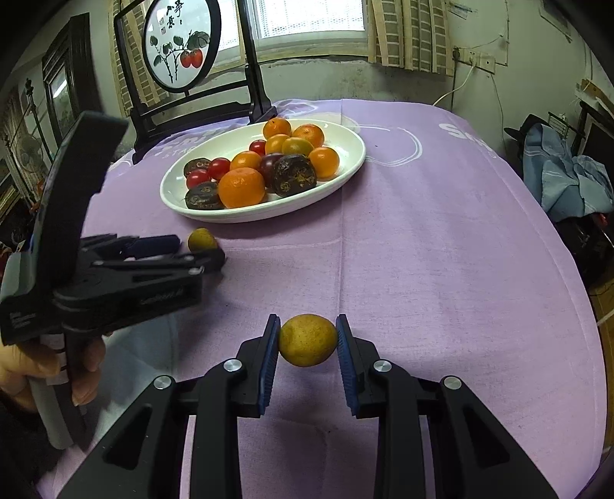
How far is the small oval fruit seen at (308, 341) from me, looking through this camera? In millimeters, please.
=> 102 mm
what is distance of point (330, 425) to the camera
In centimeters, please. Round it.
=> 11 cm
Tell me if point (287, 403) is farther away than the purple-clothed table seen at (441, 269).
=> nope
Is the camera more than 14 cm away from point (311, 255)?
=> yep
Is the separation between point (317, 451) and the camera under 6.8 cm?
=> nope
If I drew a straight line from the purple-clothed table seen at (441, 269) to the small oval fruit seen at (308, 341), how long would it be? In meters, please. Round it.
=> 0.12 m
